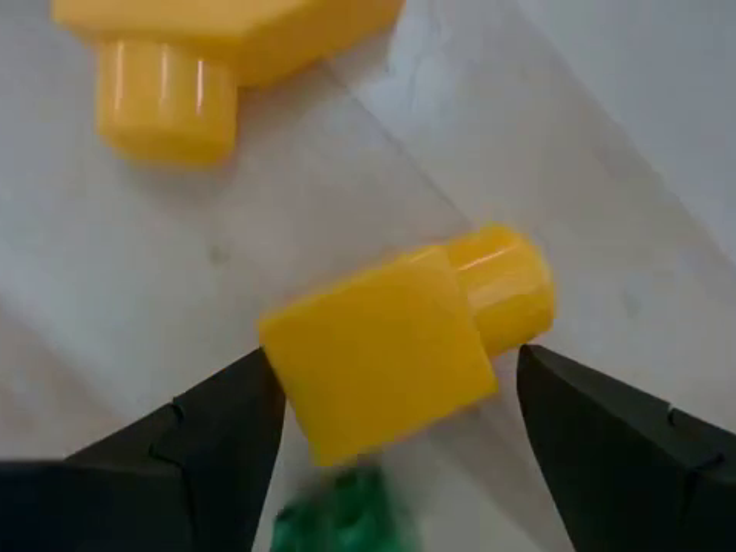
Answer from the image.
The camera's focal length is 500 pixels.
In the gripper's own coordinates, how far up or down is the yellow block seen at (x=388, y=351) from its approach axis?
Answer:
up 0.4 inches
Give the depth of the yellow block seen at (x=388, y=351) relative to the camera.
Answer:
3.6 inches
L/R offset to the yellow block seen at (x=388, y=351) from the tips?
Answer:
left 0.2 inches
